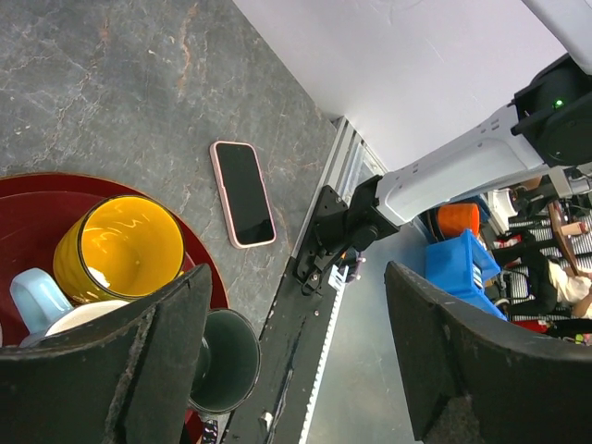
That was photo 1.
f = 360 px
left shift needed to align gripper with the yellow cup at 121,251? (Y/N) Y
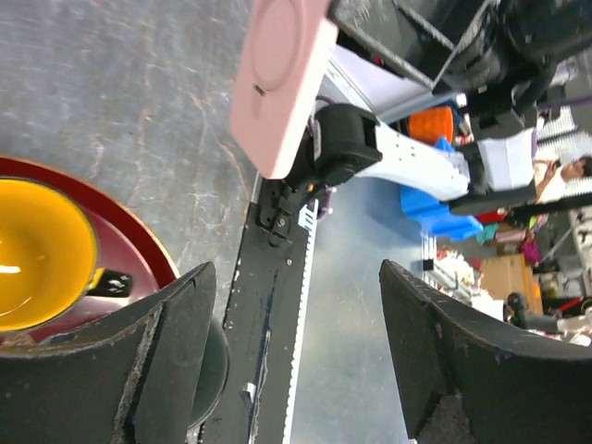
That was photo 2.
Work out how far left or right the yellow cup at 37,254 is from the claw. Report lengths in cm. left 19.6
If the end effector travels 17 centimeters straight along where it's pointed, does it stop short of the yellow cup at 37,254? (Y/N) N
